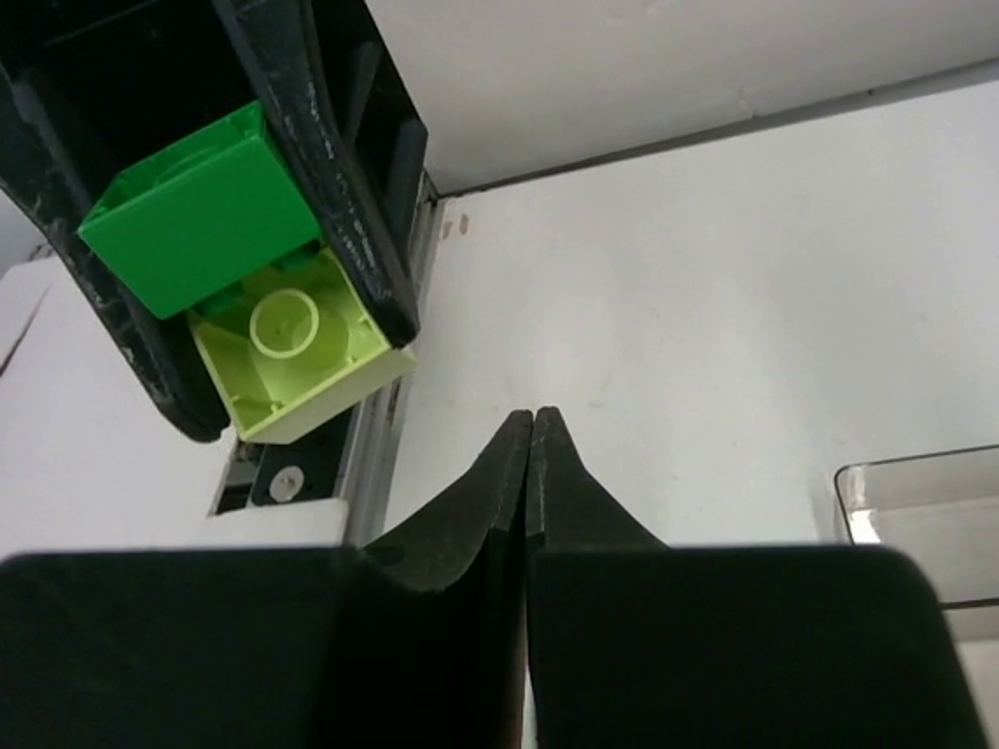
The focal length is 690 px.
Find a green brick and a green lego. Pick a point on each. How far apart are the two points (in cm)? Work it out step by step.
Green brick: pixel (186, 223), depth ~ 11.2 cm
Green lego: pixel (296, 354), depth ~ 12.6 cm
Gap in the image plane ~ 2.5 cm
Depth gap = 12.6 - 11.2 = 1.4 cm
Total distance = sqrt(gap in the image plane**2 + depth gap**2) = sqrt(2.5**2 + 1.4**2) = 2.9 cm
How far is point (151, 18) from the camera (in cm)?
14.7
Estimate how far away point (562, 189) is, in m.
0.688
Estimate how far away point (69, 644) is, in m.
0.032
